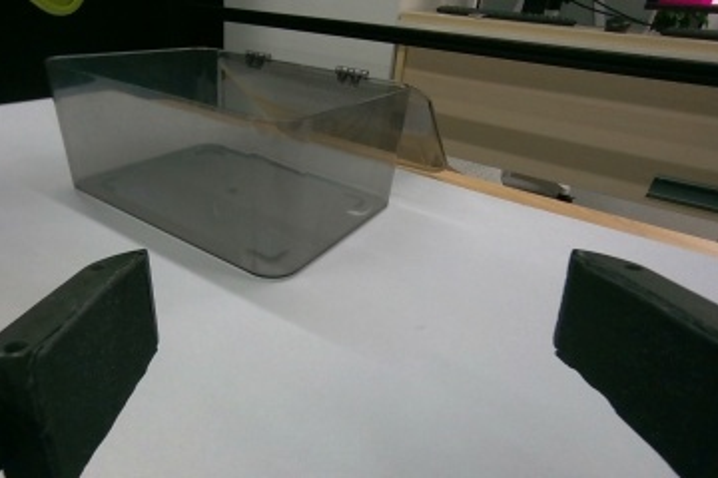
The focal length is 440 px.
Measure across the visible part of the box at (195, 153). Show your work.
True size ≈ 25.4 cm
Edges: (61, 129), (389, 188)
Size in pixels = √((389 − 61)² + (188 − 129)²) = 333 px
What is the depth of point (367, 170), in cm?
30.7
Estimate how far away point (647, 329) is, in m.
0.072
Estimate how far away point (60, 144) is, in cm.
44.4
